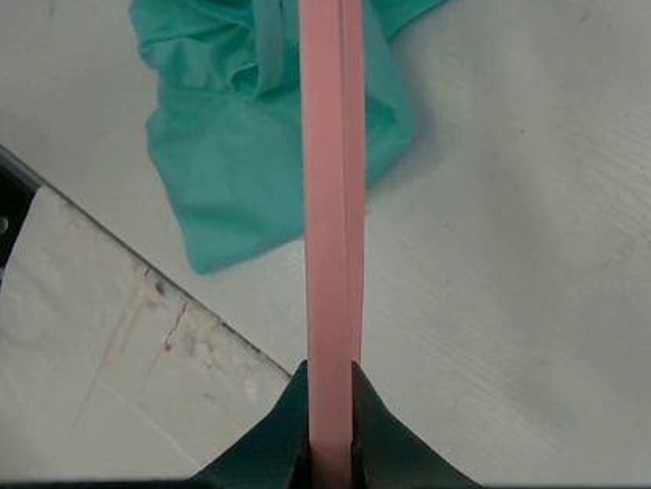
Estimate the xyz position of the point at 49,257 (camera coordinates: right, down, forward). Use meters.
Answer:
(-0.215, 0.011, 0.484)

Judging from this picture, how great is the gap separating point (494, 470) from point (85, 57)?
420 mm

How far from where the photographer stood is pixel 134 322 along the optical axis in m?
0.446

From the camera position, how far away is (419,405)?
36.0 cm

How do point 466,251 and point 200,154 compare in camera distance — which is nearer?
point 466,251

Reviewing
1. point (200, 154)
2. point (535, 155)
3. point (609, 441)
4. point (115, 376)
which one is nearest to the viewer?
point (609, 441)

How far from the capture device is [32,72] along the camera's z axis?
1.683 ft

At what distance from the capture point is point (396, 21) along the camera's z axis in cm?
37.3

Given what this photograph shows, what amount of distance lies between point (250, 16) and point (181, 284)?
0.603ft

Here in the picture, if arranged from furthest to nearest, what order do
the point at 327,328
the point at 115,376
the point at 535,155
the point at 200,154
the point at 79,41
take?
the point at 79,41 → the point at 115,376 → the point at 200,154 → the point at 535,155 → the point at 327,328

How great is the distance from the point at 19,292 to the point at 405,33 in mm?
357

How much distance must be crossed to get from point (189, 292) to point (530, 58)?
10.45 inches

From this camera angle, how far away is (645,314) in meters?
0.315

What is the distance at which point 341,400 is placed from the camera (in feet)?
0.306

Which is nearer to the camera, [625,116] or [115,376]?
[625,116]

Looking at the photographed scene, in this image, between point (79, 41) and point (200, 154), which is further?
point (79, 41)

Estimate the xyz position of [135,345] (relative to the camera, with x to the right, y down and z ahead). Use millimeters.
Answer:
(-137, 73, 444)

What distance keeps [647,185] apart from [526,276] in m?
0.078

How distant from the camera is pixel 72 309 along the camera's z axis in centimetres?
47.1

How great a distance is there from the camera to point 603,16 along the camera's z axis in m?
0.334

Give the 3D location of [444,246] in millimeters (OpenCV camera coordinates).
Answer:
(70, 2, 361)

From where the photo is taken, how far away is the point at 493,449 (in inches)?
13.42

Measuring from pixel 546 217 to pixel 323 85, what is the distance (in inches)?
10.67
